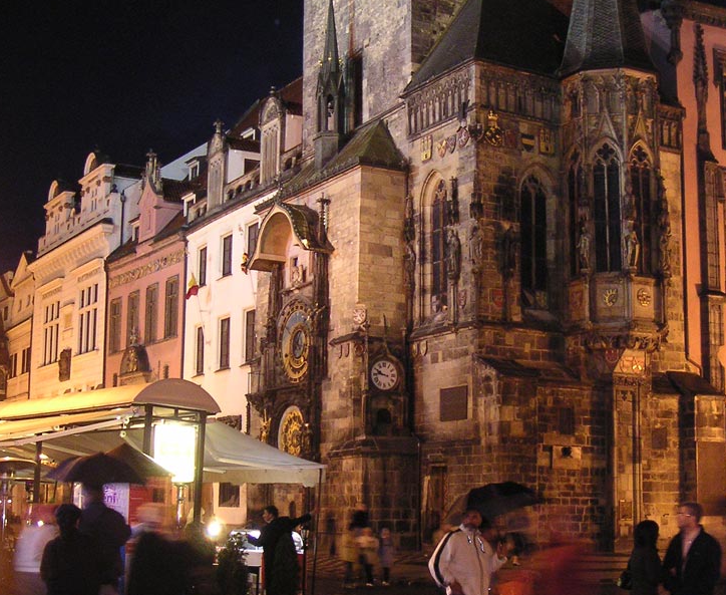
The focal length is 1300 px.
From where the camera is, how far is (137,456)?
55.9 feet

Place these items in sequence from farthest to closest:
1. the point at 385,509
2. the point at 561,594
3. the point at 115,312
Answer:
the point at 115,312 → the point at 385,509 → the point at 561,594

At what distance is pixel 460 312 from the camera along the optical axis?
29579mm

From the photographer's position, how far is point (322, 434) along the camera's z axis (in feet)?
107

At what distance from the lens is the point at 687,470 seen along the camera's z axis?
3023cm

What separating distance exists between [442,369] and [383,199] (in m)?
4.76

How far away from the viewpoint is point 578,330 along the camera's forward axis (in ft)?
97.9

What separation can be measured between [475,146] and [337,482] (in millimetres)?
8647

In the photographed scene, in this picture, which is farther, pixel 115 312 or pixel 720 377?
pixel 115 312

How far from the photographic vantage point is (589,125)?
30077 mm

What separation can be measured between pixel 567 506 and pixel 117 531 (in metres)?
17.4

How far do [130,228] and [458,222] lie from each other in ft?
81.4

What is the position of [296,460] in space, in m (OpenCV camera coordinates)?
(-1.10, 2.68, 21.45)

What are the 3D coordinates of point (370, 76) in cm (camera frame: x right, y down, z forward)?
(20, -593, 3484)

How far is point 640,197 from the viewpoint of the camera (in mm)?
29647

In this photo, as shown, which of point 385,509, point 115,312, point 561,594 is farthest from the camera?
point 115,312

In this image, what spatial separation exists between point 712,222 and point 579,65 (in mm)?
5451

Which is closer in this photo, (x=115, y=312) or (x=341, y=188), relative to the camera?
(x=341, y=188)

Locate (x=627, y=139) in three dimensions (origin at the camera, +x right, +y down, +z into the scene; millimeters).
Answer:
(6034, -3595, 29504)

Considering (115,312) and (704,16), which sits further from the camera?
(115,312)

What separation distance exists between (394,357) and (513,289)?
3587mm

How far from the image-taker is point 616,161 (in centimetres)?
2973

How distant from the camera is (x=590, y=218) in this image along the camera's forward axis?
29748 mm
